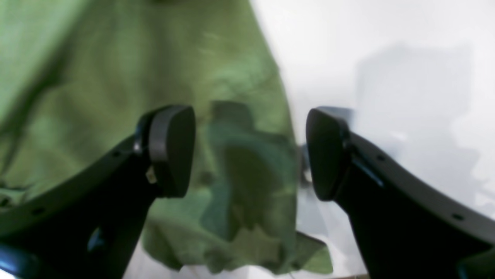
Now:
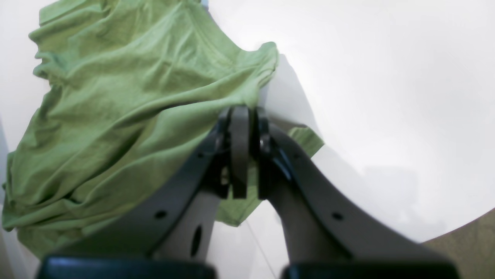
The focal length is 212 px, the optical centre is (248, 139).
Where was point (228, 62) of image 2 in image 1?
out of view
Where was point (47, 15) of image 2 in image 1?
out of view
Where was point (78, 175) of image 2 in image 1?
out of view
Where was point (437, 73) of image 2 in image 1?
out of view
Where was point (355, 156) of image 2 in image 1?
[489, 52]
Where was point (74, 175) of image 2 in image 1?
out of view
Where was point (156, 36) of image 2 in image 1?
out of view
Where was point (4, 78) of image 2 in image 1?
out of view
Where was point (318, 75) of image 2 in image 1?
out of view
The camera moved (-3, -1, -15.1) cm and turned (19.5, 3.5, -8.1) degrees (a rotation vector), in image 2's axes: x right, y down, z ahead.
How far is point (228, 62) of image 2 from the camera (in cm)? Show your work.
Same point in image 1: out of view, so can't triangulate
Depth ≈ 26.1 cm
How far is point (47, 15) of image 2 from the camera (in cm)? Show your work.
Same point in image 1: out of view, so can't triangulate
Depth ≈ 33.2 cm
